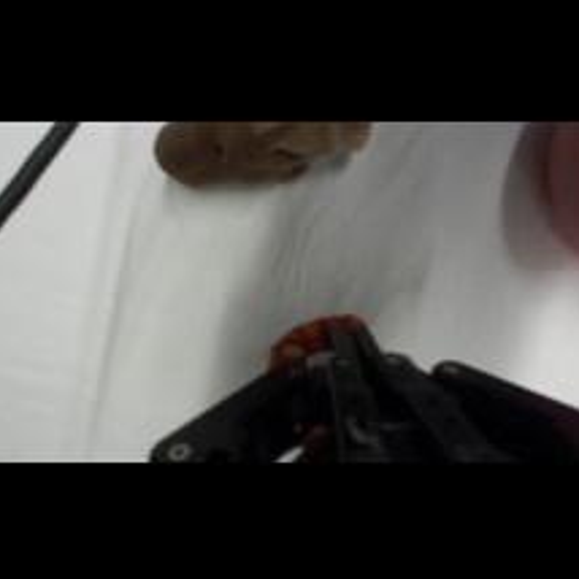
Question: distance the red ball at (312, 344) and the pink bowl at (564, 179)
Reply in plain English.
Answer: About 19.1cm.

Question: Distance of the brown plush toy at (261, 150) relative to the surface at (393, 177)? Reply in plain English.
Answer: Approximately 10.0cm.

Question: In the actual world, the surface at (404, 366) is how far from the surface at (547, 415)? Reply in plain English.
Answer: My estimate is 4.2cm.

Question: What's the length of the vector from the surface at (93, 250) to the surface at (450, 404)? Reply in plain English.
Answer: approx 22.8cm

